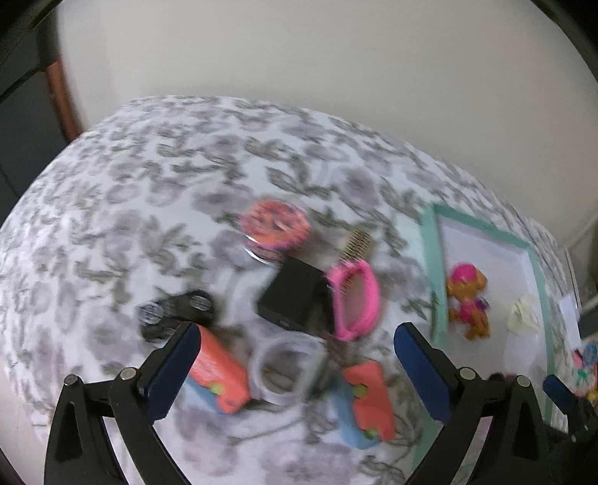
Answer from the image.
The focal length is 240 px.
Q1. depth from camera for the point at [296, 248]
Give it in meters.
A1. approx. 0.201m

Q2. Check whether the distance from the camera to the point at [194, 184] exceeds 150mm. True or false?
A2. true

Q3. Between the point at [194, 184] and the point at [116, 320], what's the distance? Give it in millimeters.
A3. approx. 185mm

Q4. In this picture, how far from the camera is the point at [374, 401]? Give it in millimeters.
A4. approx. 136mm

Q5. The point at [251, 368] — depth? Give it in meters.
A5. approx. 0.140m

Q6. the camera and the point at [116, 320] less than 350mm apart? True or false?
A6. true

